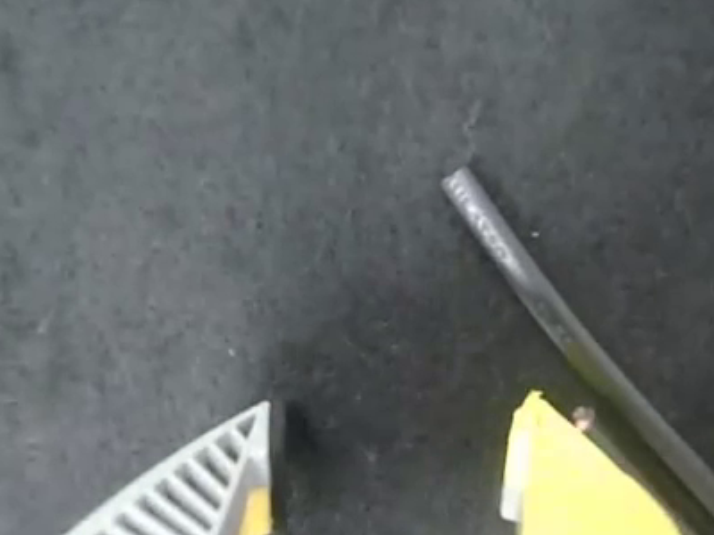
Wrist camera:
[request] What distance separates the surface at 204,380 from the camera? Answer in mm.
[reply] 124 mm
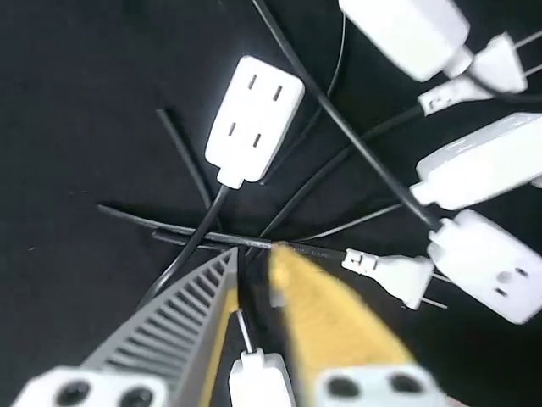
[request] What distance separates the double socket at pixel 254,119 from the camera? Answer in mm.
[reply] 158 mm
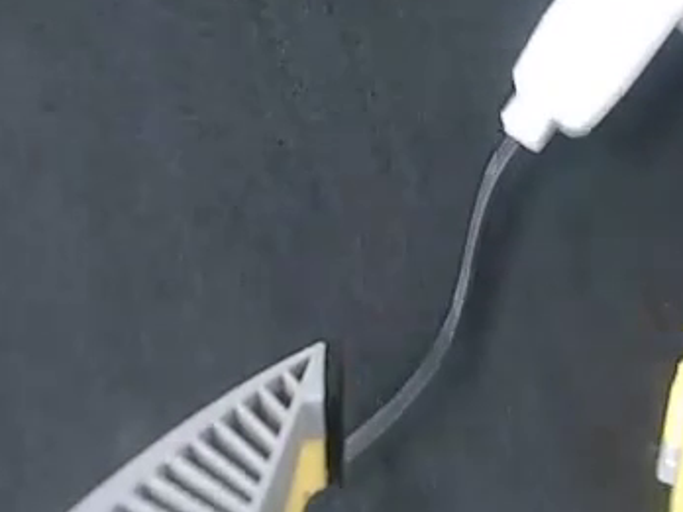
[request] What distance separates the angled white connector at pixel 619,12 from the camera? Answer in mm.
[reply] 172 mm
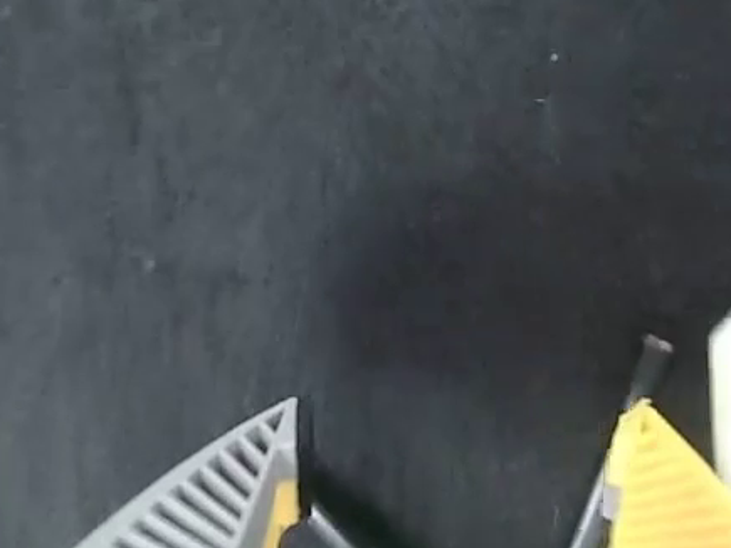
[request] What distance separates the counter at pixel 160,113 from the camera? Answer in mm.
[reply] 124 mm
